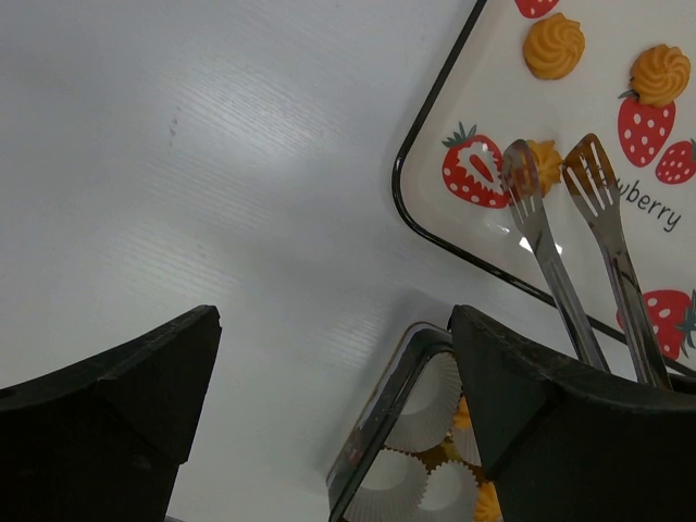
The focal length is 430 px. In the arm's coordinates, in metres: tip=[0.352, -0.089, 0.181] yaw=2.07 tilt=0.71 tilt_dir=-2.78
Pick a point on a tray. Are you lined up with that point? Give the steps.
Tray: at (491, 87)
Spot straight below the gripper: (316, 248)
Offset right in the picture ≈ 0.124 m
Offset up in the picture ≈ 0.112 m
Picture right, in the arm's axes = (cos(yaw), sin(yaw)) = (cos(2.07), sin(2.07)) = (-0.479, 0.878)
Picture up, in the arm's axes = (-sin(yaw), cos(yaw)) = (-0.878, -0.479)
Move = offset right × picture right + offset up × picture up = 0.124 × (-0.479, 0.878) + 0.112 × (-0.878, -0.479) = (-0.158, 0.055) m
Goal = tip + move = (0.352, -0.089) + (-0.158, 0.055) = (0.194, -0.034) m
Distance to move = √((-0.158)² + 0.055²) = 0.167 m
Lined up (within 0.02 m)? 0.167 ≥ 0.02, so no
